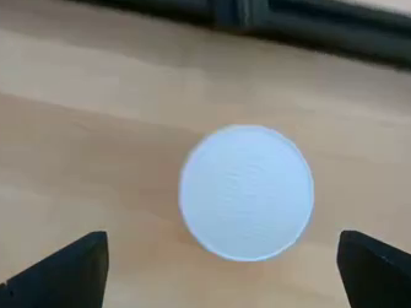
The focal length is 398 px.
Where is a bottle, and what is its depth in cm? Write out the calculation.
Location: (246, 193)
Opposite edges: (178, 193), (315, 193)
Span in the image = 315 - 178 = 137 px
Real span ≈ 4.7 cm
Depth = focal length * real span / span in the image = 398 * 4.7 / 137 = 13.7 cm
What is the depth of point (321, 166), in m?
0.20
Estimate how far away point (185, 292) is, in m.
0.19
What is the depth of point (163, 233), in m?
0.20
